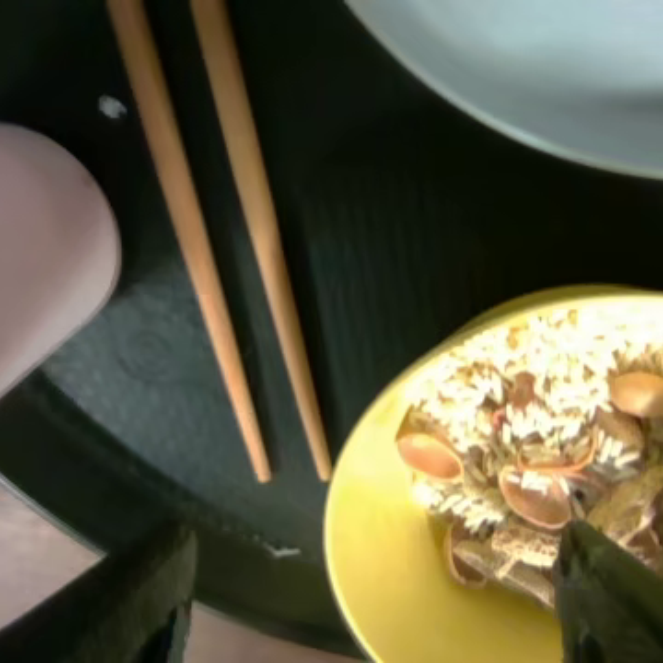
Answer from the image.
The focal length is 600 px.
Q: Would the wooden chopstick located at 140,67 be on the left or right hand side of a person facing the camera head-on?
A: Right
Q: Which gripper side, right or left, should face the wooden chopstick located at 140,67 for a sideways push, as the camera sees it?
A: Left
